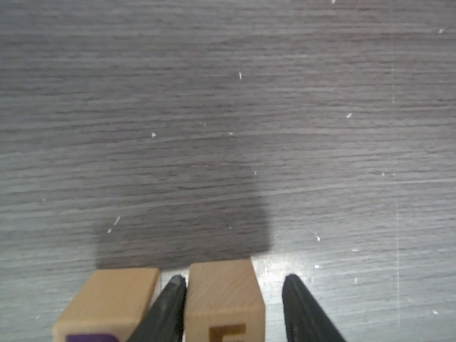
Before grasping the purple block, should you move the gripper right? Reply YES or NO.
NO.
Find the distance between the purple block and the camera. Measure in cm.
7 cm.
